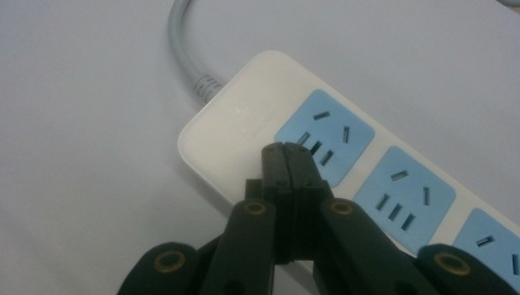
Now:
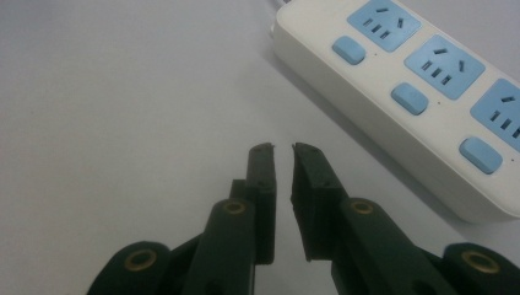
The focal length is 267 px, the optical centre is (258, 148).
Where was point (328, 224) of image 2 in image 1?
on the gripper
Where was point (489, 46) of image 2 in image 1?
[458, 115]
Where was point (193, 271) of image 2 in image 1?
on the gripper
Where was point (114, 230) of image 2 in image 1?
out of view
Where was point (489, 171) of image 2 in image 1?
out of view
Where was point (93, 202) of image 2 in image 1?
out of view
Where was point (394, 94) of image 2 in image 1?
hidden
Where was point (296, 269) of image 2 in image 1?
out of view
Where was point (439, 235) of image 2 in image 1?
out of view
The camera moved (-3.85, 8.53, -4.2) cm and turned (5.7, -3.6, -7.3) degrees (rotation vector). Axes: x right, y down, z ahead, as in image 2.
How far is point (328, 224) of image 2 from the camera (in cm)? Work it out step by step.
In image 1: it moves with the camera, so can't triangulate
Depth ≈ 7.7 cm
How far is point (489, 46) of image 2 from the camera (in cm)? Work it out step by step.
In image 1: (458, 115)
Lens distortion: small
Without the rotation = (458, 115) rotated by (-5.7, 3.6, 7.3) degrees = (486, 169)
Shift in y = 169 - 46 = 123 px
Pixels from centre = 169 - 148 = 21 px
Depth = (focal length * move down - pixels from centre * move ahead) / shift = (267 * 8.53 - 21 * (-4.2)) / 123 = (2277.51 - (-88.2)) / 123 = 2365.71 / 123 = 19.2 cm
